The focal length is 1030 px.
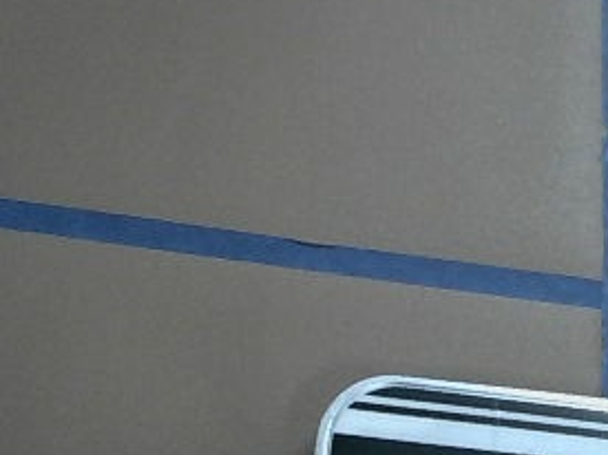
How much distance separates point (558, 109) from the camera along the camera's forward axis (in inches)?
13.46

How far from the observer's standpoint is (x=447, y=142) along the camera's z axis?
33.4cm

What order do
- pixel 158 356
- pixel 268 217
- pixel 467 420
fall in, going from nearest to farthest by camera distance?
pixel 467 420, pixel 158 356, pixel 268 217

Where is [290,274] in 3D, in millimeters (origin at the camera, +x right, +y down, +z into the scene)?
(-4, 14, 312)

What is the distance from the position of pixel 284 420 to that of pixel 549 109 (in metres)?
0.138

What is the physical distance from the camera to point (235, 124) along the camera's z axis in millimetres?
334

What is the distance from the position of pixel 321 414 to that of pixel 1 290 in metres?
0.100

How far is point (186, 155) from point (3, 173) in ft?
0.181

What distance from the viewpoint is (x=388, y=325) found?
1.003 feet

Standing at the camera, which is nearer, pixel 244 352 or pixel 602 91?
pixel 244 352

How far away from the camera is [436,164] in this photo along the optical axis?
331 millimetres

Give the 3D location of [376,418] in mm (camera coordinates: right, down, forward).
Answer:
(20, 52, 276)

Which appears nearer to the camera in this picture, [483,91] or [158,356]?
[158,356]

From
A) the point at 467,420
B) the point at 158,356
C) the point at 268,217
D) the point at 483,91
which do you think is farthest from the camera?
the point at 483,91

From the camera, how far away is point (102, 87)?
13.28 inches

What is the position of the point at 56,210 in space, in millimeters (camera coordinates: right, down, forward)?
(-74, -5, 317)

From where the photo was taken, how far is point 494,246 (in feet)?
1.047

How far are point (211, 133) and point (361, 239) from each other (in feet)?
0.194

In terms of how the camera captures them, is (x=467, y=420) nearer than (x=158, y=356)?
Yes

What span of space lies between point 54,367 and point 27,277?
0.029 metres

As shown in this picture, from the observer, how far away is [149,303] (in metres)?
0.306

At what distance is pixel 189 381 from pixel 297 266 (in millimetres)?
48

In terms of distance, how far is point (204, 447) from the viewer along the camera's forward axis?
0.945 feet
